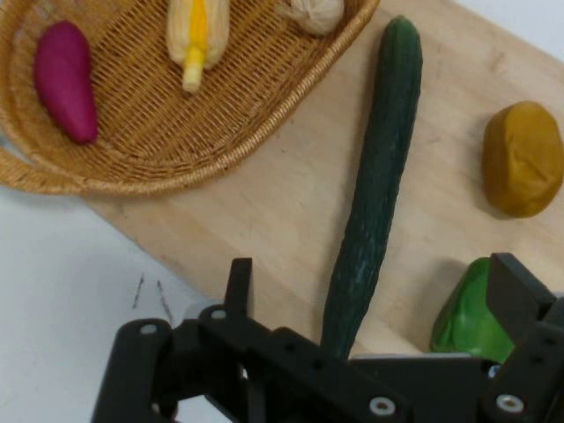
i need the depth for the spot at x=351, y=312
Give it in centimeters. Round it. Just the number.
40

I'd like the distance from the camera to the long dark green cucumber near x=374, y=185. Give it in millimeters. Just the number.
423

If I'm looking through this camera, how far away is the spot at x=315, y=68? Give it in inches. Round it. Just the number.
16

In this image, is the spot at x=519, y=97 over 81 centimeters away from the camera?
No

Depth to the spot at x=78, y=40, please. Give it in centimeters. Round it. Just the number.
47

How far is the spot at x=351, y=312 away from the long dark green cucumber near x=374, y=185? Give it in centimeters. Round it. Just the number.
10

